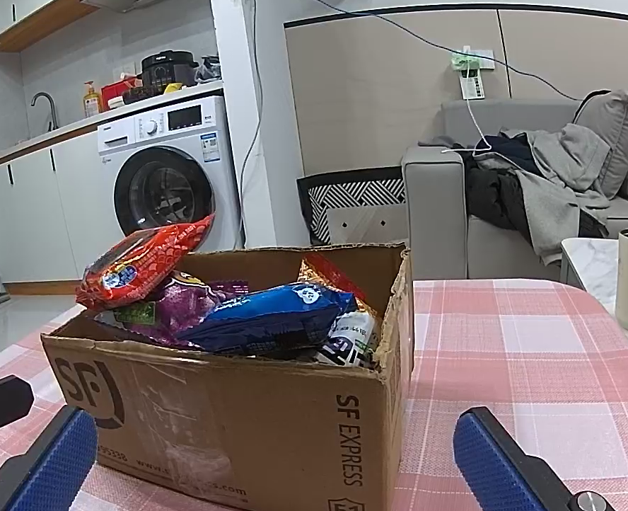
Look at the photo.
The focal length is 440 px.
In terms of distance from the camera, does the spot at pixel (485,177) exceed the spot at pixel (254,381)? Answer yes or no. Yes.
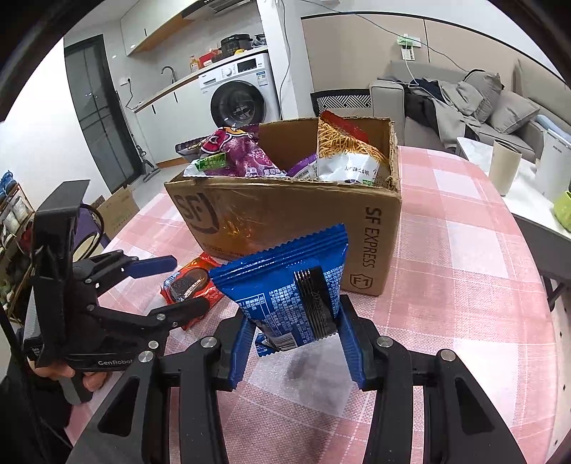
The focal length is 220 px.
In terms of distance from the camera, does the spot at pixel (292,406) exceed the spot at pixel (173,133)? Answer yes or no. No.
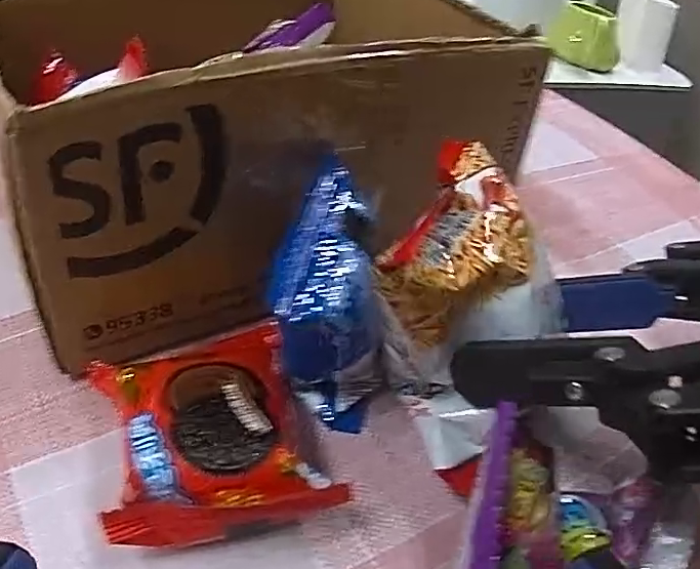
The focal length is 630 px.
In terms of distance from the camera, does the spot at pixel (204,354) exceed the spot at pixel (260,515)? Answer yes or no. Yes.
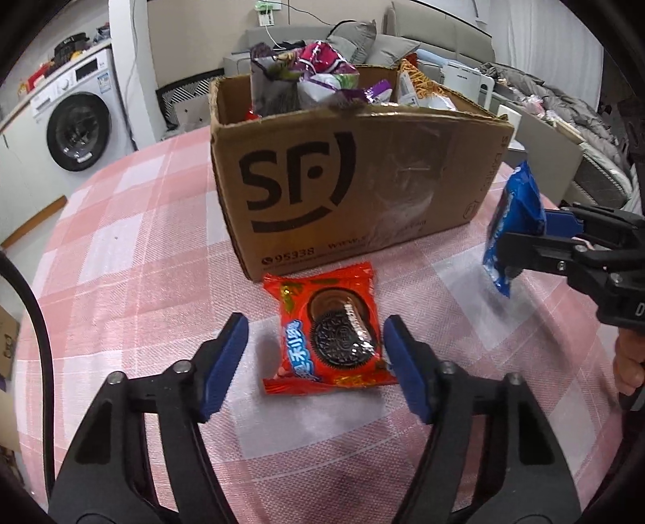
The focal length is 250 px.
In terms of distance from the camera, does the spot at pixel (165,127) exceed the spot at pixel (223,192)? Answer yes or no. Yes.
